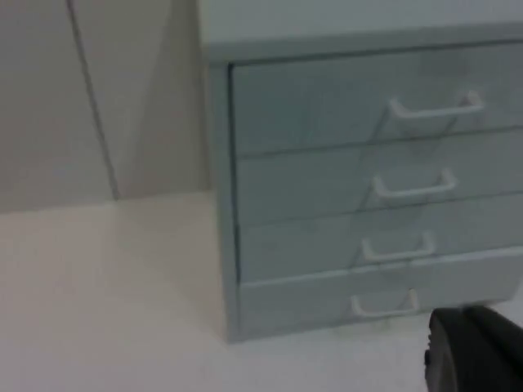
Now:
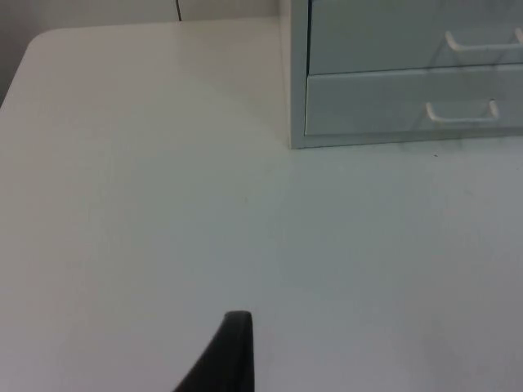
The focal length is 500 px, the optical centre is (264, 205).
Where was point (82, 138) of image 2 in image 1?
[10, 347]
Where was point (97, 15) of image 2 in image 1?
[29, 201]
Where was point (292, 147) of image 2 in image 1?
[229, 341]
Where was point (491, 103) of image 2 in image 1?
[410, 291]
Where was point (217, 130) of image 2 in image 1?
[153, 325]
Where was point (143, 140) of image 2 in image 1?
[75, 345]
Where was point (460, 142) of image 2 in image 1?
[388, 323]
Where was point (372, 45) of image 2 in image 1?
[295, 256]
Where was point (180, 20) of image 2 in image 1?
[115, 198]
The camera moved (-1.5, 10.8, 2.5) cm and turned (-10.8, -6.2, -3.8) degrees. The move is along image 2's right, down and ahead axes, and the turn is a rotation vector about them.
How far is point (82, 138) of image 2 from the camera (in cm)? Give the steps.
Same point in image 1: (10, 347)
Lens distortion: small
With the camera's turn undone = (10, 347) rotated by (10.8, 6.2, 3.8) degrees = (76, 231)
Parallax in y = 231 - 138 = 93 px
Pixels from centre = 231 - 205 = 26 px
Depth = (focal length · move down - pixels from centre · move ahead) / parallax = (500 · 10.8 - 26 · 2.5) / 93 = (5400 - 65) / 93 = 5335 / 93 = 57.4 cm
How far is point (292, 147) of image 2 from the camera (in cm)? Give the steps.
Same point in image 1: (229, 341)
Lens distortion: small
With the camera's turn undone = (229, 341) rotated by (10.8, 6.2, 3.8) degrees = (278, 243)
Parallax in y = 243 - 147 = 96 px
Pixels from centre = 243 - 205 = 38 px
Depth = (focal length · move down - pixels from centre · move ahead) / parallax = (500 · 10.8 - 38 · 2.5) / 96 = (5400 - 95) / 96 = 5305 / 96 = 55.3 cm
